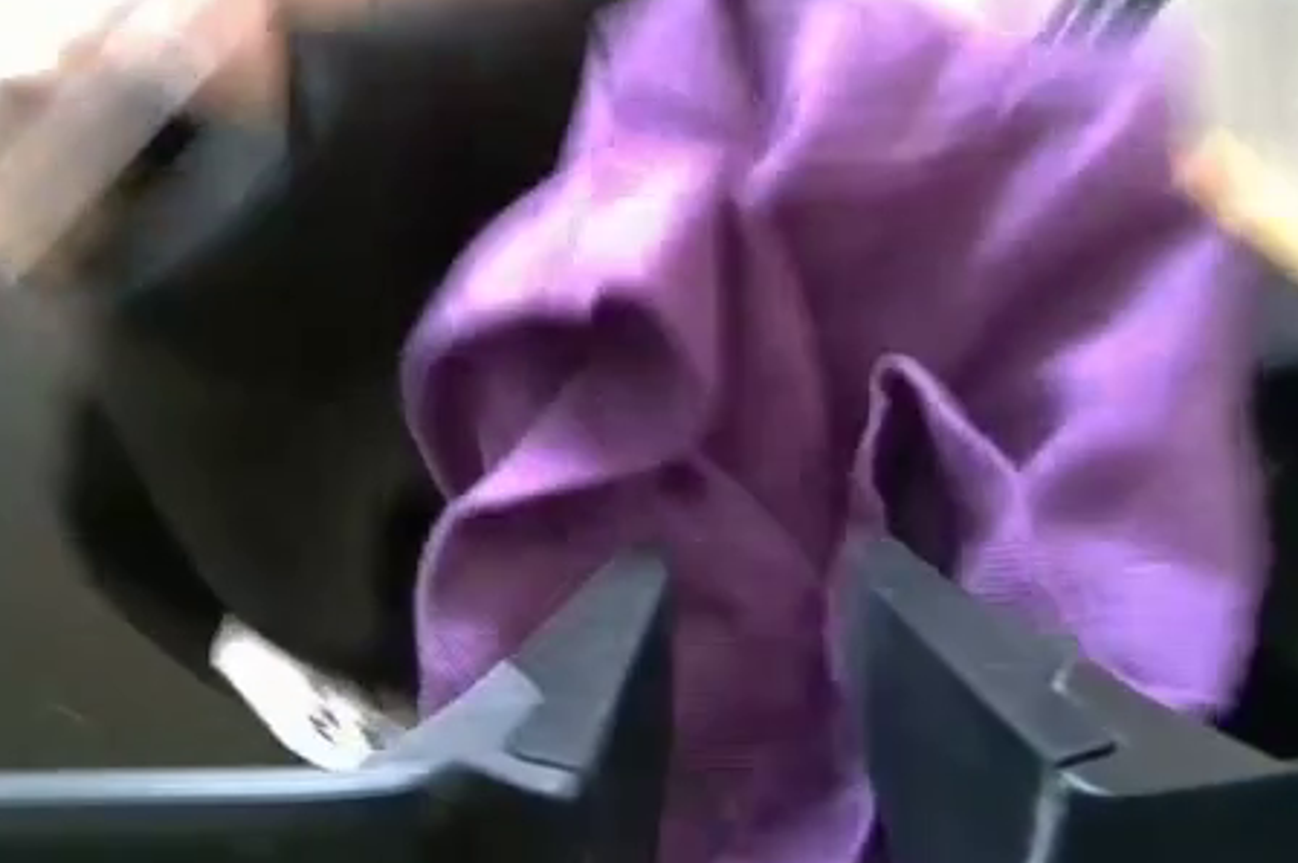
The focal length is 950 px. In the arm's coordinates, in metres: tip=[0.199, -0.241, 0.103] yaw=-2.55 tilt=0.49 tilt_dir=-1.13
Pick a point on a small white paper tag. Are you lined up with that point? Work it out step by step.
Small white paper tag: pixel (308, 705)
Spot straight below the gripper: (749, 573)
Gap right in the picture ≈ -0.080 m
Gap up in the picture ≈ -0.032 m
Picture right, in the arm's axes = (cos(yaw), sin(yaw)) = (cos(-2.55), sin(-2.55)) = (-0.830, -0.558)
Picture up, in the arm's axes = (-sin(yaw), cos(yaw)) = (0.558, -0.830)
Move = gap right × picture right + gap up × picture up = -0.080 × (-0.830, -0.558) + (-0.032) × (0.558, -0.830) = (0.049, 0.071) m
Target = tip + move = (0.199, -0.241) + (0.049, 0.071) = (0.248, -0.170) m
Distance to move = √(0.049² + 0.071²) = 0.086 m
Lined up (within 0.02 m)? 0.086 ≥ 0.02, so no
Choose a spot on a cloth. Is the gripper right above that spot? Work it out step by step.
Cloth: pixel (856, 299)
Spot straight below the gripper: (749, 573)
Gap right in the picture ≈ 0.018 m
Gap up in the picture ≈ 0.039 m
Picture right, in the arm's axes = (cos(yaw), sin(yaw)) = (cos(-2.55), sin(-2.55)) = (-0.830, -0.558)
Picture up, in the arm's axes = (-sin(yaw), cos(yaw)) = (0.558, -0.830)
Move = gap right × picture right + gap up × picture up = 0.018 × (-0.830, -0.558) + 0.039 × (0.558, -0.830) = (0.007, -0.042) m
Target = tip + move = (0.199, -0.241) + (0.007, -0.042) = (0.206, -0.283) m
Distance to move = √(0.007² + (-0.042)²) = 0.043 m
Lined up (within 0.02 m)? 0.043 ≥ 0.02, so no
